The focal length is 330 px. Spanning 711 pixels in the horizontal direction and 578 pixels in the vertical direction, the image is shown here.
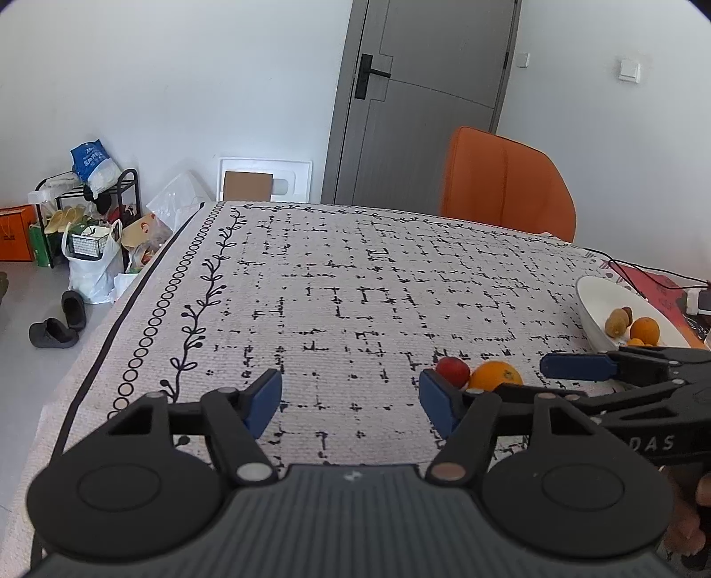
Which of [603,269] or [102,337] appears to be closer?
[102,337]

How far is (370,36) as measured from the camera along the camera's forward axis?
1203 millimetres

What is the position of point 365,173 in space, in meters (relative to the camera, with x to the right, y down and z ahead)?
(0.069, -0.629, 1.606)

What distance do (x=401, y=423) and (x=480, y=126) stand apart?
1808mm

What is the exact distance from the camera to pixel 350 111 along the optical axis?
141.8 centimetres

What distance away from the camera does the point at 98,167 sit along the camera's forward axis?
3.812 ft

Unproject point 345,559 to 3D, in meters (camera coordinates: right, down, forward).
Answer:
(-0.001, 0.039, 0.038)

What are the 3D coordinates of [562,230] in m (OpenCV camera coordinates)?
(0.591, -0.187, 0.781)

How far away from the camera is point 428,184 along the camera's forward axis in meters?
1.68

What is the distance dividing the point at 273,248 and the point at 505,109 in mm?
1729

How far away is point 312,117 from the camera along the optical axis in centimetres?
141.7

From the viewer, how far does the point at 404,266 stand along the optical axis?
0.34 m

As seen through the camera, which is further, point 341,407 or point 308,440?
point 341,407

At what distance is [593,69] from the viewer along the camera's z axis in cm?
80.8

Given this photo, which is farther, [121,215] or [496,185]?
[121,215]

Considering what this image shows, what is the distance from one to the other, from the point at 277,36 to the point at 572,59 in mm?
1329

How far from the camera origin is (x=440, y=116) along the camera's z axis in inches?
58.30

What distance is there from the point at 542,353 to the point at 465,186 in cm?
52.5

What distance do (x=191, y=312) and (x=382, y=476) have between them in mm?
214

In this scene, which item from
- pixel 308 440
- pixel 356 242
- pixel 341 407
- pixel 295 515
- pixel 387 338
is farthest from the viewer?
pixel 356 242

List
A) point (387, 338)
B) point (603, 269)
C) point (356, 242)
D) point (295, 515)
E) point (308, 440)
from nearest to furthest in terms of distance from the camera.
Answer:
point (295, 515) → point (308, 440) → point (387, 338) → point (356, 242) → point (603, 269)

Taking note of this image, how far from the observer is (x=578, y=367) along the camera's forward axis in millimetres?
180

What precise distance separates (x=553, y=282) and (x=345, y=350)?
0.31 m
